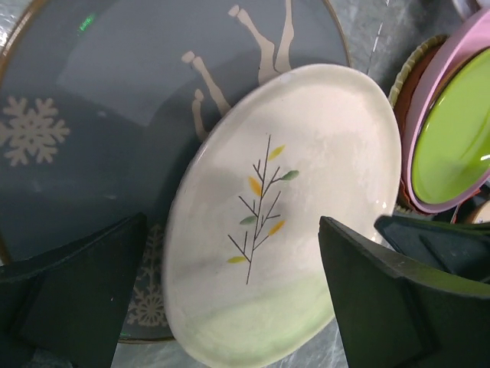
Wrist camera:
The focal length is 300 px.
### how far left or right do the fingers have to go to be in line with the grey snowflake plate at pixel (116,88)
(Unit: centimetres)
left: 4.8 centimetres

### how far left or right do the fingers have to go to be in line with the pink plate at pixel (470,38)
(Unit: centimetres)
right: 18.1 centimetres

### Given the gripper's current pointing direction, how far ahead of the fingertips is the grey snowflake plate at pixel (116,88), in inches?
1.2 inches

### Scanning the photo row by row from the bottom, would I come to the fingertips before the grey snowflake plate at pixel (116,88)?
yes

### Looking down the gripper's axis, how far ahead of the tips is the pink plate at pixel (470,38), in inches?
6.2 inches

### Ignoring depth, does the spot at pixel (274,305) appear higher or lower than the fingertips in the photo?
lower

